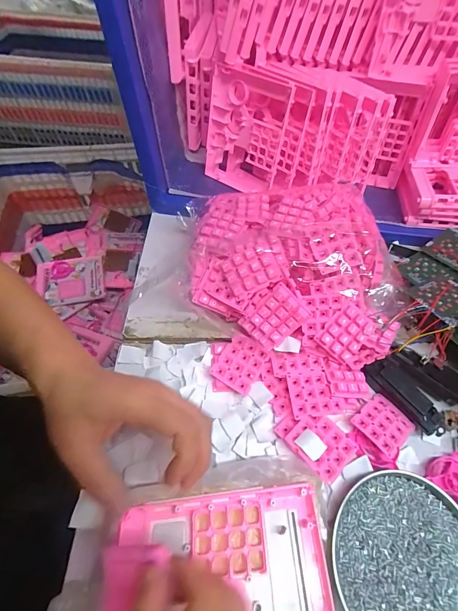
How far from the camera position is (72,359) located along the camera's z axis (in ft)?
0.923

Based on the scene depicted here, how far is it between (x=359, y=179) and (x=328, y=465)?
0.402 metres

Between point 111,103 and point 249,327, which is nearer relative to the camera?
point 249,327

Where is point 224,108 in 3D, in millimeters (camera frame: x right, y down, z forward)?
(-3, -301, 486)

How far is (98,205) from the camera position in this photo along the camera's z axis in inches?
49.34

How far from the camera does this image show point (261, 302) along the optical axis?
35.1 cm

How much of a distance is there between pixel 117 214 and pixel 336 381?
108.9cm

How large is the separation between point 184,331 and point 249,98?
1.164 feet

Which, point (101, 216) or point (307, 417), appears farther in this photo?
point (101, 216)

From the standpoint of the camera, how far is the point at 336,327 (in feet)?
1.124

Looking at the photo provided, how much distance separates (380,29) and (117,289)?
847mm

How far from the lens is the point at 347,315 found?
1.125 feet

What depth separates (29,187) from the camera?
1.194 meters

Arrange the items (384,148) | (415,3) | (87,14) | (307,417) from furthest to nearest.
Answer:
(87,14) → (384,148) → (415,3) → (307,417)

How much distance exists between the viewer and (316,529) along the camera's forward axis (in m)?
0.278

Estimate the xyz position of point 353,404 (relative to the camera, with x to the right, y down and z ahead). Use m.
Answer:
(0.146, 0.114, 0.357)

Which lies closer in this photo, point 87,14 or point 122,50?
point 122,50

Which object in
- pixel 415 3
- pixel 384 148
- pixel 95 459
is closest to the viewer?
pixel 95 459

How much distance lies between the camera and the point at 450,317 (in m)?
0.334

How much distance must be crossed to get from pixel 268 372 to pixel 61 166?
1.112m

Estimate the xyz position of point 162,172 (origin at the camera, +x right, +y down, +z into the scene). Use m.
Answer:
(-0.097, -0.203, 0.499)

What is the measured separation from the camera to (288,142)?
46.2cm

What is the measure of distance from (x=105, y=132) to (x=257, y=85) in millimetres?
1556
